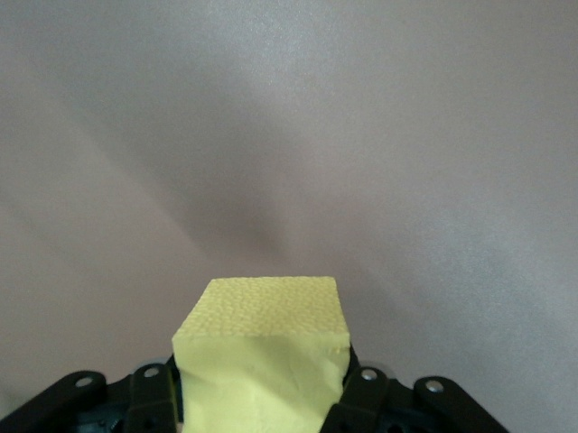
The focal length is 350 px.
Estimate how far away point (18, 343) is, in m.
0.336
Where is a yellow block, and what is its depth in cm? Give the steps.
Position in the image: (262, 343)
Edges: (174, 354), (349, 354)
Apparent size = 349 − 174 = 175 px
Real size ≈ 5.9 cm
Distance from the camera = focal length × real size / apparent size = 350 × 5.9 / 175 = 11.8 cm
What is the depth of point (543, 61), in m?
0.219
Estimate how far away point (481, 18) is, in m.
0.218
